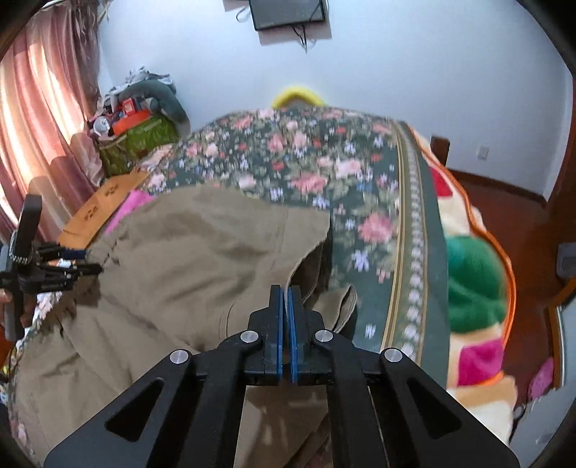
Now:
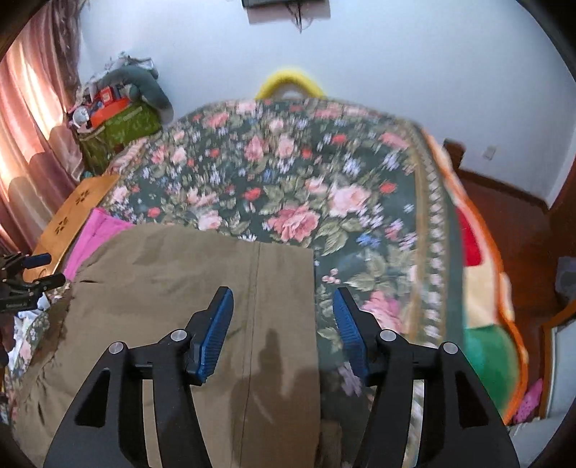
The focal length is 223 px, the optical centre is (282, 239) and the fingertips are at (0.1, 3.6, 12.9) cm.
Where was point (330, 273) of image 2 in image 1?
[338, 207]
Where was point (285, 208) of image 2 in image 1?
[303, 175]
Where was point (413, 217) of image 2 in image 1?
[396, 172]
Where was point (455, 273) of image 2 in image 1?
[430, 202]
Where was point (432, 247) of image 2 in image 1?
[411, 188]
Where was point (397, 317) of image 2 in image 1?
[389, 227]
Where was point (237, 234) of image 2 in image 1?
[269, 189]
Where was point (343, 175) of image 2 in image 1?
[344, 153]
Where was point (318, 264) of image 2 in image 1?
[329, 204]
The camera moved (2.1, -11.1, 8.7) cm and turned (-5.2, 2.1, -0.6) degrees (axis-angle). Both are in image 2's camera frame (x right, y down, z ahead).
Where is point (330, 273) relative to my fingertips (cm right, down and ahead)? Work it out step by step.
Same point in image 1: (338, 207)
Lens distortion: small
Without the rotation = (338, 207) rotated by (5.2, -2.1, 0.6) degrees = (331, 187)
Disparity in y = 187 - 273 = -86 px
Pixels from centre = 187 - 239 = -52 px
Depth = (focal length × move down - pixels from centre × move ahead) / disparity = (223 × (-11.1) - (-52) × 8.7) / (-86) = (-2475.3 - (-452.4)) / (-86) = -2022.9 / (-86) = 23.5 cm
Right of the camera ≈ 5.3 cm
Down from the camera ≈ 3.7 cm
From the fingertips = (right, down, depth) - fingertips = (5.3, 3.7, 23.5) - (0.1, 3.6, 12.9) = (5.2, 0.1, 10.6) cm
Between the fingers? no
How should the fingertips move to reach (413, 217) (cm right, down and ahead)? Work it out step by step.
Same point in image 1: (396, 172)
Lens distortion: too large to triangulate
Depth by eye ≈ 23.0 cm
Right of the camera ≈ 15.6 cm
Down from the camera ≈ -2.5 cm
From the fingertips = (right, down, depth) - fingertips = (15.6, -2.5, 23.0) - (0.1, 3.6, 12.9) = (15.5, -6.1, 10.1) cm
Between the fingers? no
